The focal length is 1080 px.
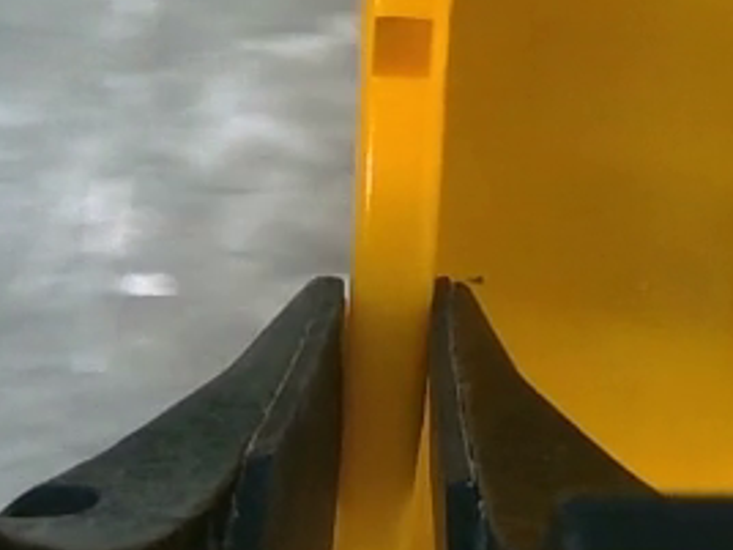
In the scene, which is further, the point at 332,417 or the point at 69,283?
the point at 69,283

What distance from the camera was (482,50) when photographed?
20.1cm

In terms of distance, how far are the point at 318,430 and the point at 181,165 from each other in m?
0.11

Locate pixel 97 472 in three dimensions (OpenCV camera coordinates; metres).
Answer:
(-0.021, 0.015, 0.085)

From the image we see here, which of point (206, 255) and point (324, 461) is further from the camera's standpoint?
point (206, 255)

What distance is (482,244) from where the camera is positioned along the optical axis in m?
0.21

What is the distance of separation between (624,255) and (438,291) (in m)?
0.09

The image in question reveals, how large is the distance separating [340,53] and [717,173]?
0.08 metres

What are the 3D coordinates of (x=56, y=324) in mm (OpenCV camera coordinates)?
(-61, 9, 217)

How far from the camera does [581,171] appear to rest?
20.9 centimetres

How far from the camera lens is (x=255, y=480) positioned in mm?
82

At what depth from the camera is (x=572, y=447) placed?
3.48 inches

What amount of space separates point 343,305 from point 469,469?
0.05 metres

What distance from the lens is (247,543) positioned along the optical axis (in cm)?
7.4

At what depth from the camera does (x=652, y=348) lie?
8.72 inches

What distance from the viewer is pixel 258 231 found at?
21.1cm

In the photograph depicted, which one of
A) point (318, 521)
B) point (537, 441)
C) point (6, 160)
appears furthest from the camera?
point (6, 160)

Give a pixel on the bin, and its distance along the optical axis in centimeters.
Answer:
(707, 149), 20.7 centimeters
